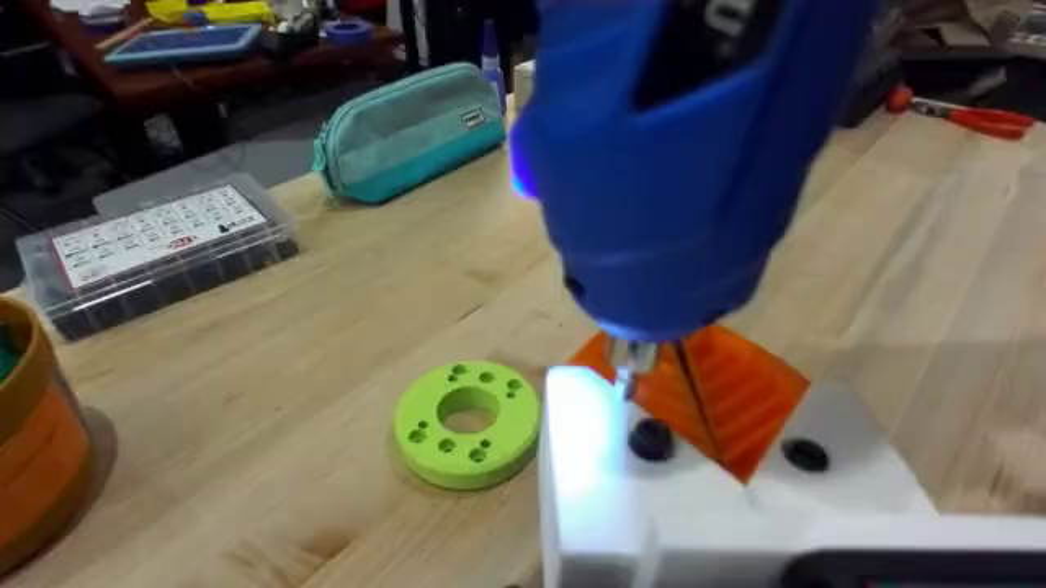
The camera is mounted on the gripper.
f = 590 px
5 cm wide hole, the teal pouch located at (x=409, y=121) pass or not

no

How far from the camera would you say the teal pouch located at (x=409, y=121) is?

62.5 cm

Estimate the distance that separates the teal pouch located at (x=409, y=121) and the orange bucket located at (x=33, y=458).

44.3 cm

